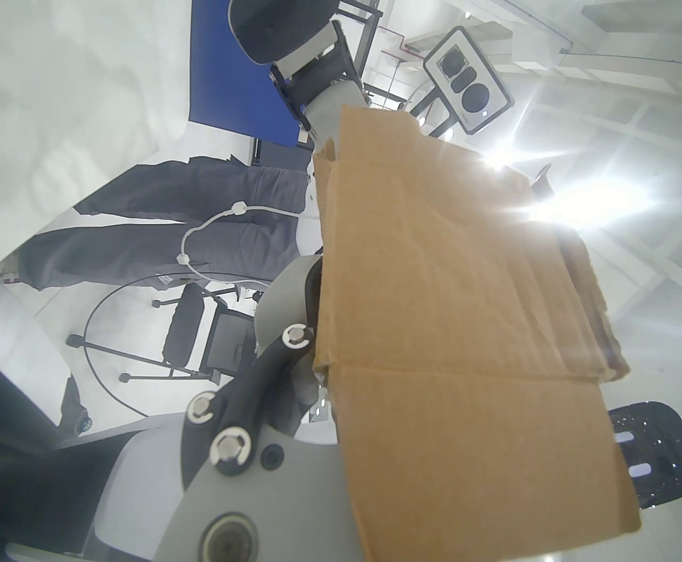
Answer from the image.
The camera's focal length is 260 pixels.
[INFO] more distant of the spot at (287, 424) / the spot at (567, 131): spot at (567, 131)
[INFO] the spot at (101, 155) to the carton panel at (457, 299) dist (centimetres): 34.3
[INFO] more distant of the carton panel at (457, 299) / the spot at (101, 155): spot at (101, 155)
